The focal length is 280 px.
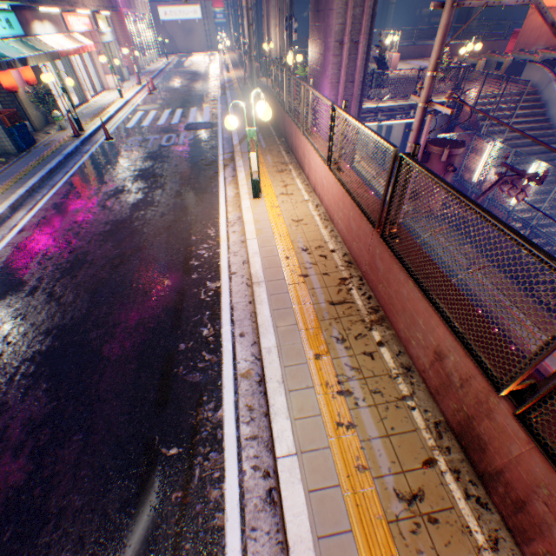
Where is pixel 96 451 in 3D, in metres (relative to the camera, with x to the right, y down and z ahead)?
(-2.15, 2.06, 3.30)

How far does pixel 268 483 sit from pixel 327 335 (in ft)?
6.39

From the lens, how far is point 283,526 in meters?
2.74

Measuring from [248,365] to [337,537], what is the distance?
2095mm

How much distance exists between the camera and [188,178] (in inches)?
353

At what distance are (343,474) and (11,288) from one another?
666 cm

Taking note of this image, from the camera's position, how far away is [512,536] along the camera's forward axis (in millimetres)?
2455

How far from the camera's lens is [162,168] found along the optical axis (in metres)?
9.70

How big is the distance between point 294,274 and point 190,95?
19937mm

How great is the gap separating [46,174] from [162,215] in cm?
527

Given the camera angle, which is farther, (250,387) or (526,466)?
(250,387)

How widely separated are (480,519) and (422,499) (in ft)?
1.62

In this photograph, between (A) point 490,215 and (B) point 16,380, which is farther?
(B) point 16,380

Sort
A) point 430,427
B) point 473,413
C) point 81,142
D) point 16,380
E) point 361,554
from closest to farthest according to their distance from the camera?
point 361,554
point 473,413
point 430,427
point 16,380
point 81,142

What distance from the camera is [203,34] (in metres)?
43.8

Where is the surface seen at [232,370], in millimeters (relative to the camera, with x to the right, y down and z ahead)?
(-656, 1331, 4000)

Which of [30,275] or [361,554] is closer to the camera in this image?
[361,554]

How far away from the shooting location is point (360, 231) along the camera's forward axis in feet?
15.7

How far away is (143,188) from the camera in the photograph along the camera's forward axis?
8.56 metres

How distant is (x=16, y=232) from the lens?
6.94 metres

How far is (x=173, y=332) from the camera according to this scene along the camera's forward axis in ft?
14.9

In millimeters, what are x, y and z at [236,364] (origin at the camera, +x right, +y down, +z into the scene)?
(-604, 1264, 4066)

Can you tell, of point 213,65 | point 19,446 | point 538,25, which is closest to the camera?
point 19,446
